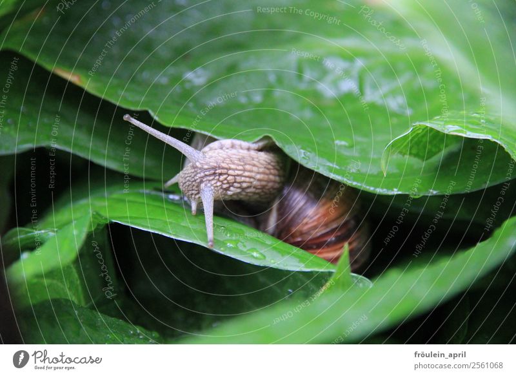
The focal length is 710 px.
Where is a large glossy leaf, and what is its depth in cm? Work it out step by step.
Pixel: (160, 223)
Opposite edges: (41, 223), (333, 267)
Apparent size = √((333 − 41)² + (267 − 223)²) = 295 px
Physical size ≈ 7.5 cm
Depth = focal length × physical size / apparent size = 710 × 7.5 / 295 = 18.1 cm
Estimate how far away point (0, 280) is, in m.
0.177
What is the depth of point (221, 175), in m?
0.196
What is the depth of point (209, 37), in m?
0.218
